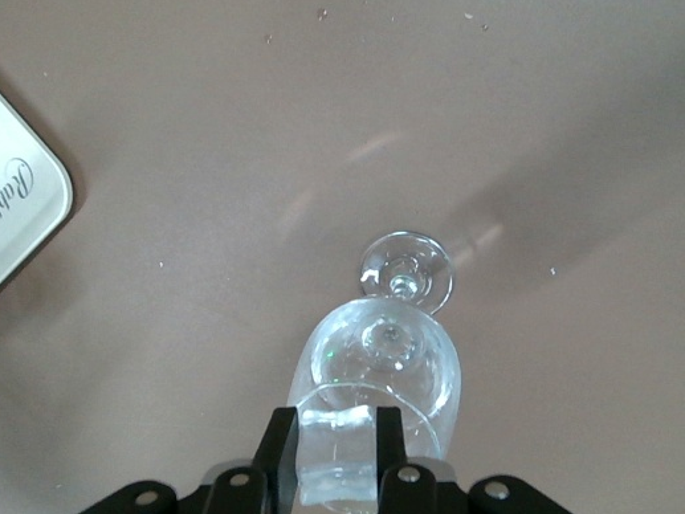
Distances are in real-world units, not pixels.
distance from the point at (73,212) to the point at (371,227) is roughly 24.8 cm
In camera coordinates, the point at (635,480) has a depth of 39.1 cm.
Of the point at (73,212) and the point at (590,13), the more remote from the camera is the point at (73,212).
